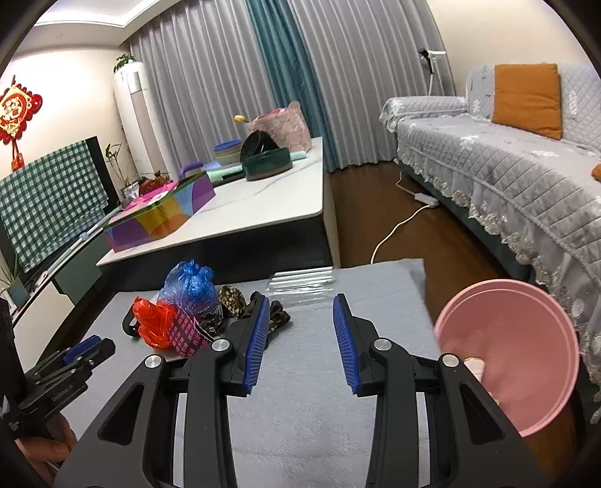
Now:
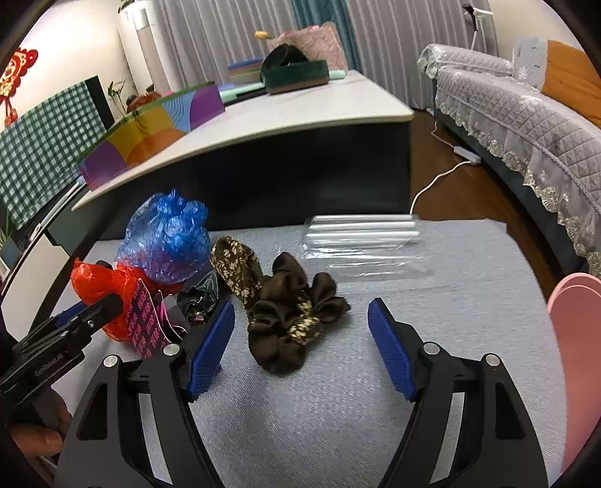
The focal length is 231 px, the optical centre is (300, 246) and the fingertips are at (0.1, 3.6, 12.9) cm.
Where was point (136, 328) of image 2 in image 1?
[177, 337]
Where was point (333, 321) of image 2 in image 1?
[282, 323]
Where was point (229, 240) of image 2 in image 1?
[228, 286]
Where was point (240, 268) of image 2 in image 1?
[234, 299]
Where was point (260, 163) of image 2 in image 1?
[242, 244]
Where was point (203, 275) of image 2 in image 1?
[214, 307]
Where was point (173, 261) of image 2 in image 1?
[195, 300]
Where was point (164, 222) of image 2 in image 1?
[188, 278]
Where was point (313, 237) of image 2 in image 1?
[273, 284]
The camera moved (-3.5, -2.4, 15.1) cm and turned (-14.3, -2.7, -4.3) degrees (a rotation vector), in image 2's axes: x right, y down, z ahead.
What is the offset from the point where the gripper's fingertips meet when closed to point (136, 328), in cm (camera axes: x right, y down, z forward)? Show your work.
Same point in image 1: (177, 337)
Lens distortion: large, but it mostly cancels out here
Without the rotation = (177, 337) rotated by (14.3, 2.7, 4.3) degrees = (193, 266)
Shift in y = 266 - 328 = -62 px
Pixels from centre = 266 - 246 = 20 px
Depth = (focal length * move down - pixels from centre * move ahead) / shift = (231 * (-2.4) - 20 * 15.1) / (-62) = (-554.4 - 302) / (-62) = -856.4 / (-62) = 13.8 cm
Right of the camera ≈ -12.8 cm
Down from the camera ≈ 6.4 cm
Offset = (right, down, depth) - fingertips = (-12.8, 6.4, 13.8) - (0.1, 3.6, 12.9) = (-12.9, 2.8, 0.9) cm
Would the fingertips close on that exact spot? no
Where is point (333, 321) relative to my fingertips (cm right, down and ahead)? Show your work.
Same point in image 1: (282, 323)
Lens distortion: small
Without the rotation = (282, 323) rotated by (14.3, 2.7, 4.3) degrees = (290, 262)
Shift in y = 262 - 321 = -59 px
Pixels from centre = 262 - 246 = 16 px
Depth = (focal length * move down - pixels from centre * move ahead) / shift = (231 * (-2.4) - 16 * 15.1) / (-59) = (-554.4 - 241.6) / (-59) = -796 / (-59) = 13.5 cm
Right of the camera ≈ 2.0 cm
Down from the camera ≈ 4.6 cm
Offset = (right, down, depth) - fingertips = (2.0, 4.6, 13.5) - (0.1, 3.6, 12.9) = (1.9, 1.0, 0.6) cm
Would the fingertips close on that exact spot? maybe
